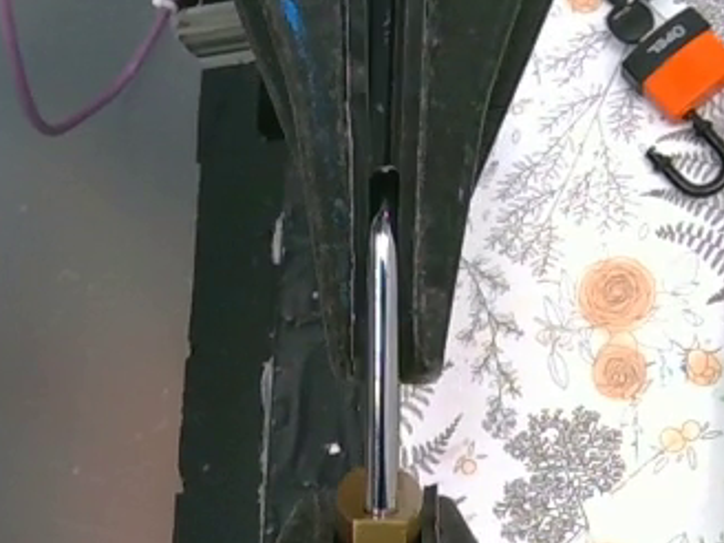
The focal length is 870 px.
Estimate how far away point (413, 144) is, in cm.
10.4
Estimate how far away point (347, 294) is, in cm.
11.4
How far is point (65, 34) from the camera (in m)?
0.59
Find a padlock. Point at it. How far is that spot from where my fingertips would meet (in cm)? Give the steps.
Where the fingertips would meet: at (383, 514), depth ≈ 14.9 cm
Padlock: at (683, 62), depth ≈ 43.3 cm
Forward = object depth - fingertip depth = 43.3 - 14.9 = 28.4 cm
Right of the fingertips ≈ 14.8 cm
Down from the fingertips ≈ -19.0 cm
Total distance = √(forward² + right² + down²) = √(28.4² + 14.8² + (-19.0)²) = 37.2 cm
